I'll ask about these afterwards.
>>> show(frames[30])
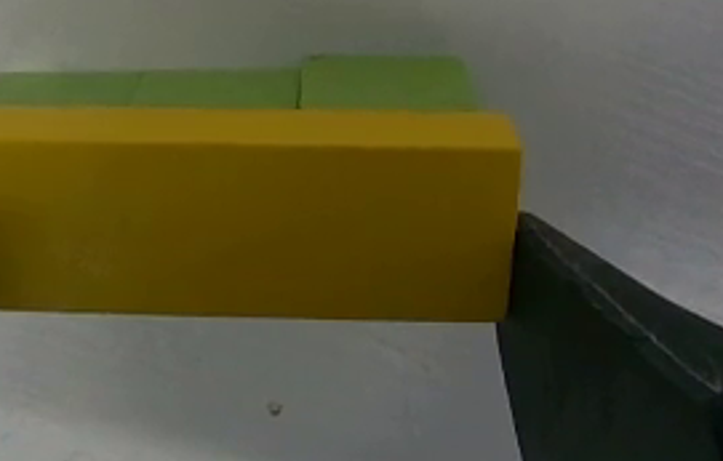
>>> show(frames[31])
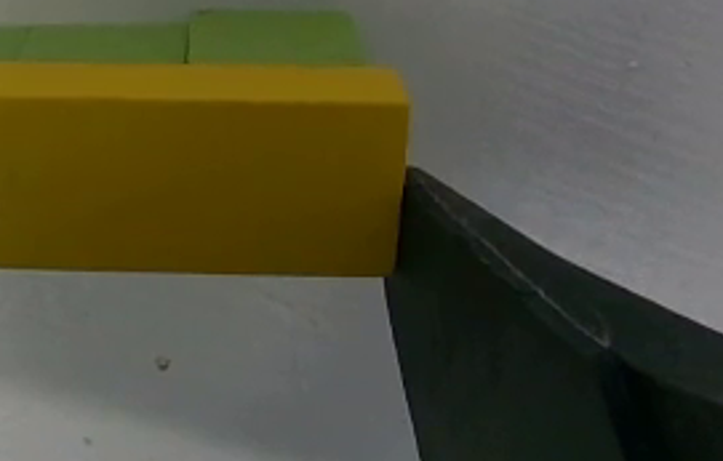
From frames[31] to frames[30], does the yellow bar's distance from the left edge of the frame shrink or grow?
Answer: grow
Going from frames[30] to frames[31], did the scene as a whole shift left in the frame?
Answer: yes
